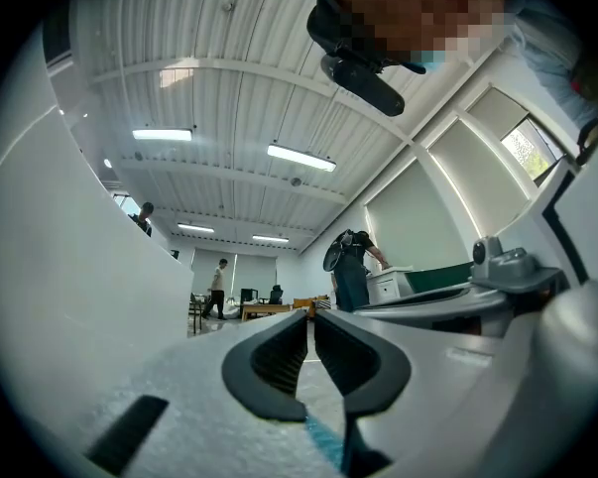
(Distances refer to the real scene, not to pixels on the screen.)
the point at <212, 151> to the point at <196, 218> dist: 8.2 feet
the point at <339, 229> to the point at <267, 217> dist: 6.9 feet
the point at <206, 222> to the point at <227, 140> dist: 9.7 feet
the point at <196, 218> vs the point at <212, 151> depth delta: 5.8 feet
